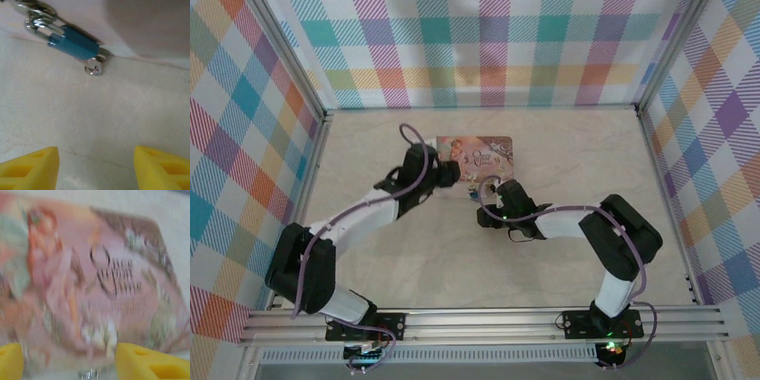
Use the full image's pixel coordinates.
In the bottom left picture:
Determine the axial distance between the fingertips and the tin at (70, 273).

~4.2 in

